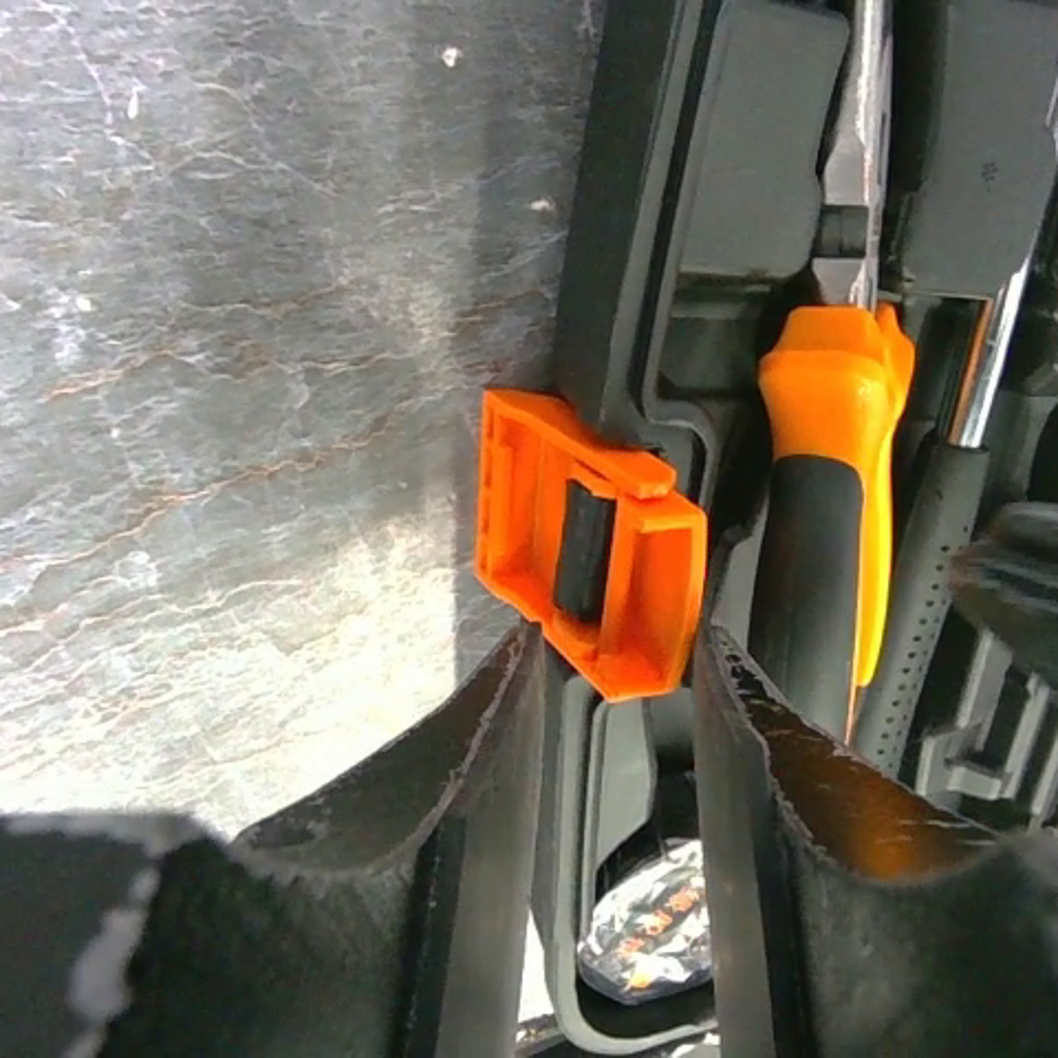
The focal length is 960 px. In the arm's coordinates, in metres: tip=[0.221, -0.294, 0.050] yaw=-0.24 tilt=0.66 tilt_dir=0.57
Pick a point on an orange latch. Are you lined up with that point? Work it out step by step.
Orange latch: pixel (624, 649)
Where the gripper would land if lowered vertically: (617, 650)
Offset right in the picture: about 0.000 m
Offset up in the picture: about 0.002 m
Picture right, in the arm's axes = (cos(yaw), sin(yaw)) = (cos(-0.24), sin(-0.24)) = (0.971, -0.238)
Picture up, in the arm's axes = (-sin(yaw), cos(yaw)) = (0.238, 0.971)
Move = offset right * picture right + offset up * picture up = 0.000 * (0.971, -0.238) + 0.002 * (0.238, 0.971) = (0.000, 0.002) m
Target = tip + move = (0.221, -0.294) + (0.000, 0.002) = (0.221, -0.292) m
Length of the move = sqrt(0.000^2 + 0.002^2) = 0.002 m
Lined up (within 0.02 m)? 0.002 < 0.02, so yes
